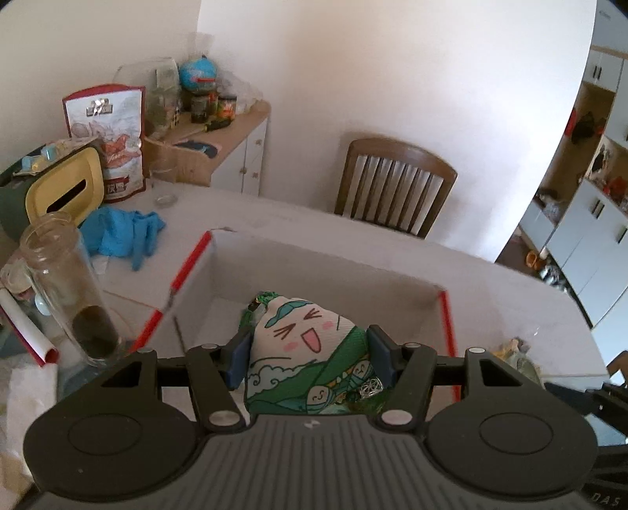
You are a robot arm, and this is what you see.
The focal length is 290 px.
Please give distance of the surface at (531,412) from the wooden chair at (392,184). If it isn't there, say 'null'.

It's about 45.3 inches.

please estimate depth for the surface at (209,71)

Around 32.4 inches.

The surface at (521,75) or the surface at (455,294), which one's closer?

The surface at (455,294) is closer to the camera.

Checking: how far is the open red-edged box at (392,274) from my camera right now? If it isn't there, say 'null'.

I'd estimate 12.2 inches.

